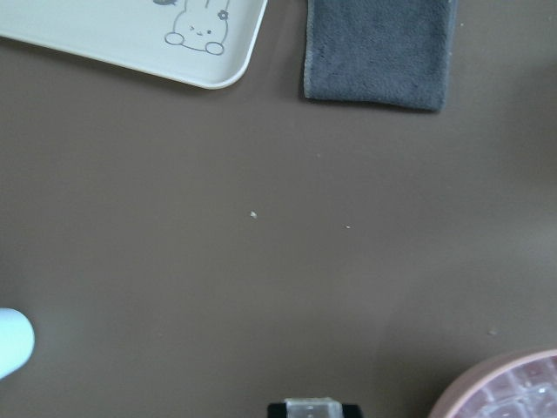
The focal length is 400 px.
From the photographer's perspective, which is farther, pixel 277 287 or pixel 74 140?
pixel 74 140

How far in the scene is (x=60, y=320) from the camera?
0.371 metres

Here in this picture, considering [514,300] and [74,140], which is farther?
[74,140]

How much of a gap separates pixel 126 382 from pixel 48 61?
319 mm

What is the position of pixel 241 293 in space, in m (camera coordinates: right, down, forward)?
(-0.034, 0.075, 0.354)

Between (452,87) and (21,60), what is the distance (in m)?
0.417

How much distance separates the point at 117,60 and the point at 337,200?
248 mm

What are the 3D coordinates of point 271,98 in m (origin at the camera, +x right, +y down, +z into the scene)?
(-0.007, -0.100, 0.368)

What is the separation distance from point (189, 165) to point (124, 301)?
13.7cm

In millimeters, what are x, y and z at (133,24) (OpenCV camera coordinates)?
(-142, -178, 390)

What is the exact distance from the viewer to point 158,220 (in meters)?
0.369

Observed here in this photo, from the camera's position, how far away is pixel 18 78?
0.402m

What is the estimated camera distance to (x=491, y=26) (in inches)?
13.80

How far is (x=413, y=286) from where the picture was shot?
337 mm

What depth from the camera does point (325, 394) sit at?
0.338 meters

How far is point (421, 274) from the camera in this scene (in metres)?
0.338

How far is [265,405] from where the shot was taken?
1.120ft

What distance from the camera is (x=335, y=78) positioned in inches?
13.73

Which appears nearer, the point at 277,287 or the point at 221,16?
the point at 277,287

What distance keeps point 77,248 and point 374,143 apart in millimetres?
290

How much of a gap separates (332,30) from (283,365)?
0.295 m
